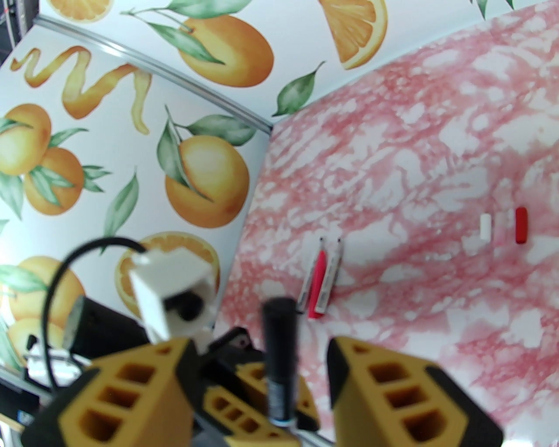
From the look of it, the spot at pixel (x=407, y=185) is 39.1 centimetres from the camera.
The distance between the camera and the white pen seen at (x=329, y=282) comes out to 44.2 centimetres.
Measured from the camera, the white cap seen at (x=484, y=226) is 25.2 centimetres away.
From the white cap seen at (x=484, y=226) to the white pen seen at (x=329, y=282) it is 25.6 centimetres.
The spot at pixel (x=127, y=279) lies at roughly 69.8 centimetres from the camera.
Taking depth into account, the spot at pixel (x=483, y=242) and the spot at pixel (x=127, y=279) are 76.7 centimetres apart.
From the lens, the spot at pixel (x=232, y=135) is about 90.0 centimetres away.
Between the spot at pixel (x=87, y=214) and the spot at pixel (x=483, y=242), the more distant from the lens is the spot at pixel (x=87, y=214).
